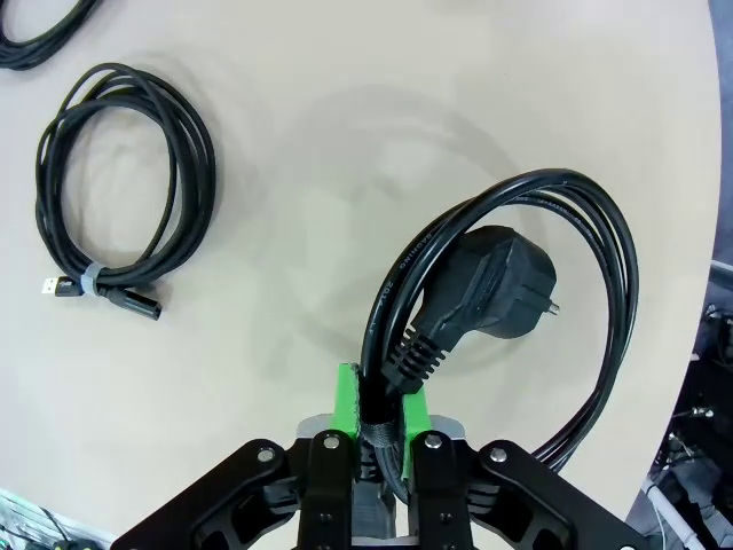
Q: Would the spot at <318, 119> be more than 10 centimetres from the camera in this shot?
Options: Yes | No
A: Yes
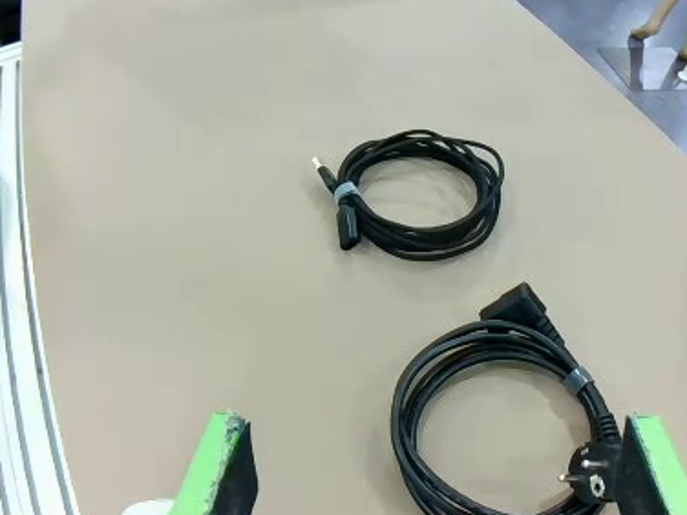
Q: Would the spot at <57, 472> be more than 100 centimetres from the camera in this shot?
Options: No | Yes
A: No
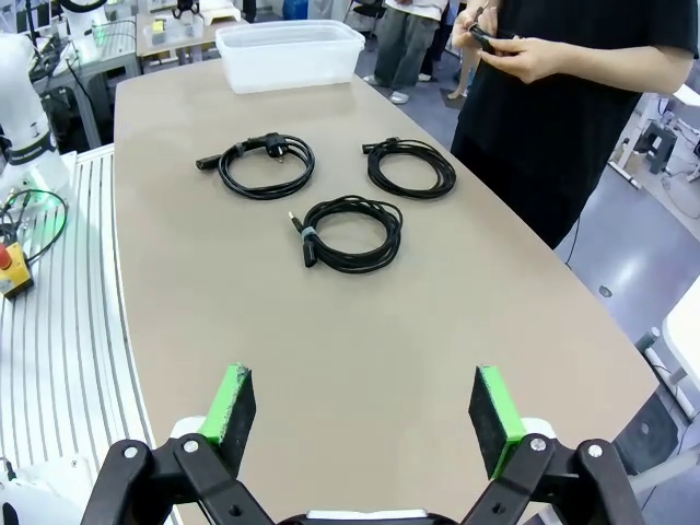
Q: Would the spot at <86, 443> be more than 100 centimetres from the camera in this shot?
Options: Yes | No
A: No
